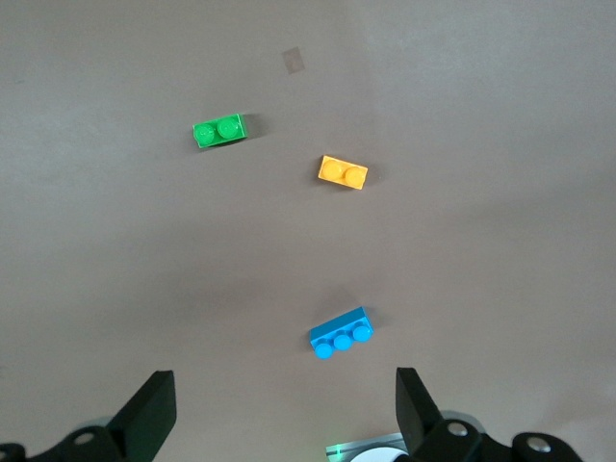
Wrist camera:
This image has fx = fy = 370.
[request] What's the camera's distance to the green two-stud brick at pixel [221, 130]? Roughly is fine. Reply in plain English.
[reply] That's 473 mm.
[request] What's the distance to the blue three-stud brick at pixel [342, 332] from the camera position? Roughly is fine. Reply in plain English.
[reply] Somewhere near 563 mm.
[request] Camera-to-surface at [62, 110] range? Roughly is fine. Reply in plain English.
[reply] Estimated at 510 mm.
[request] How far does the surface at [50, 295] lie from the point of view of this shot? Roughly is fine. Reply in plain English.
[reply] Looks like 580 mm.
